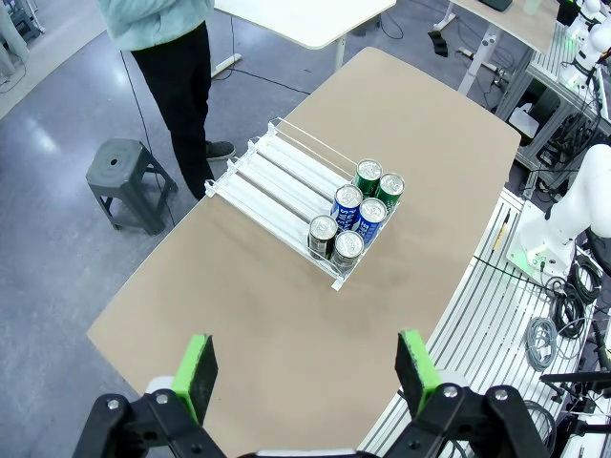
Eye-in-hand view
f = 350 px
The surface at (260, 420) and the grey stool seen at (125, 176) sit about 1182mm from each other.
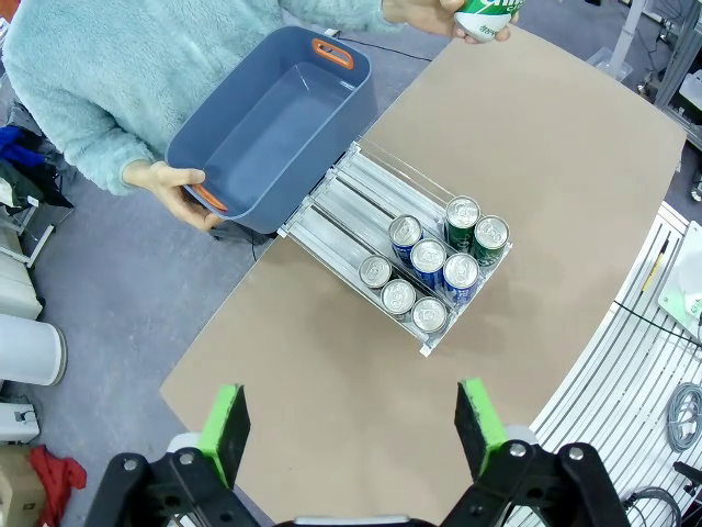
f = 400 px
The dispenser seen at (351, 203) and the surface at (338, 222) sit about 45mm from each other.
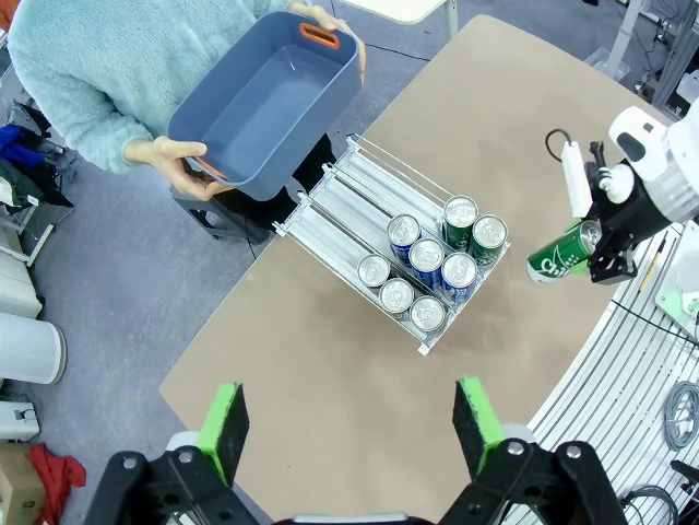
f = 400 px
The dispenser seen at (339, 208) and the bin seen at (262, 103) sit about 252mm from each other.
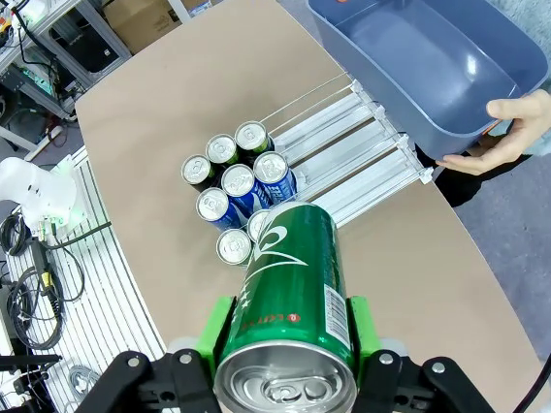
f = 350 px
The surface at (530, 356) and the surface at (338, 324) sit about 637mm from each other.
